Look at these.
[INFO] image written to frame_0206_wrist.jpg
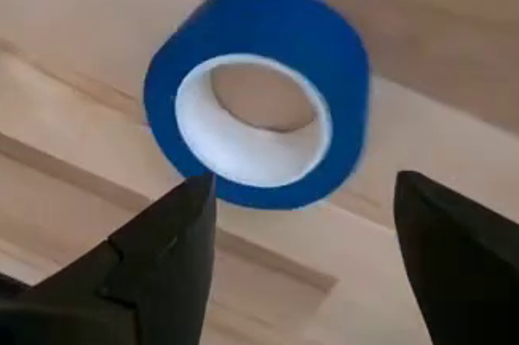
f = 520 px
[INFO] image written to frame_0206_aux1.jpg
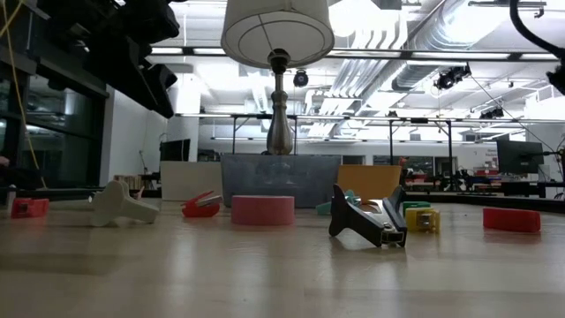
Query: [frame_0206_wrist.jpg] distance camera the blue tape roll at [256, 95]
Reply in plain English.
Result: Around 16.8 centimeters.
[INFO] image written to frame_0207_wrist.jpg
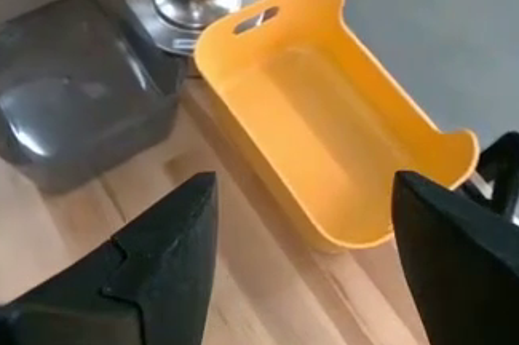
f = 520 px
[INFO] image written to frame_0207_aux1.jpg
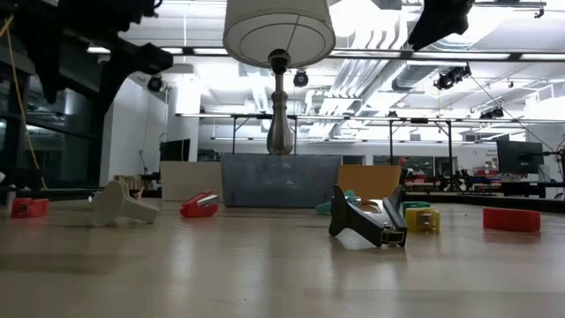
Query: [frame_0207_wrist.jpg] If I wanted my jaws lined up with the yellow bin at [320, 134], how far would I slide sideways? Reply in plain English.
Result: Best guess: 3.7 centimeters to the right.
